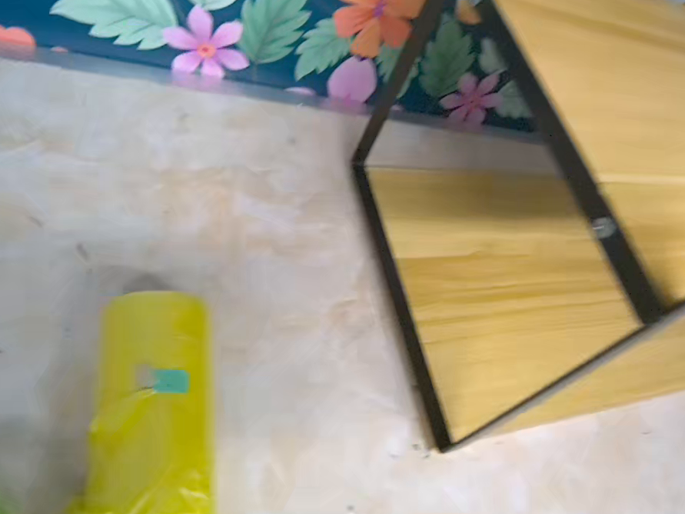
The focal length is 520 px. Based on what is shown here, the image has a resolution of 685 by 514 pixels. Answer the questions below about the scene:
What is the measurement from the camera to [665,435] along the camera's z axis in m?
0.362

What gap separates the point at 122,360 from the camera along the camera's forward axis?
241 millimetres

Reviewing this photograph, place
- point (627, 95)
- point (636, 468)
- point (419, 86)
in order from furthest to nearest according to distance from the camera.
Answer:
point (419, 86), point (636, 468), point (627, 95)

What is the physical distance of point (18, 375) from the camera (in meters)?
0.265

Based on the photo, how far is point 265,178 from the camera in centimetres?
37.3

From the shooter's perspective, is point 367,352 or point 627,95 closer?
point 627,95

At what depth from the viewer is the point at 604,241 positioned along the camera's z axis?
182mm

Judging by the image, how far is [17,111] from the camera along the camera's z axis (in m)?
0.343

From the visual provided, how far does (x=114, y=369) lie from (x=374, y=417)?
0.464ft

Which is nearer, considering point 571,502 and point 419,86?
point 571,502

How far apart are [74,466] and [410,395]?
17.9 cm

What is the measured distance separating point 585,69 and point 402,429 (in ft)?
0.682

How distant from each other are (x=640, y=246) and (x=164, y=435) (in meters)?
0.201

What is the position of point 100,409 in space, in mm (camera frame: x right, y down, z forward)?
(-103, 62, 234)

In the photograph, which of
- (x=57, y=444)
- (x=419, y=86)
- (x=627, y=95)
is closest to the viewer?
(x=627, y=95)

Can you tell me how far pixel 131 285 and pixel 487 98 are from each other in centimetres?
36.3

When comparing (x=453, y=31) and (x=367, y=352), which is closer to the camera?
(x=367, y=352)

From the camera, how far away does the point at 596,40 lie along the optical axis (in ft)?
0.819

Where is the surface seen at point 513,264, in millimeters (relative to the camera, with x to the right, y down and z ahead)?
(133, 6, 386)

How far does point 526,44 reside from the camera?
22.3 centimetres

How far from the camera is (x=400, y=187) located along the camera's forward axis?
39.0 centimetres

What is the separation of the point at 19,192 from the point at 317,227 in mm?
173

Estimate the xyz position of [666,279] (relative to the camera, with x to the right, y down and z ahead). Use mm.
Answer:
(114, 8, 169)
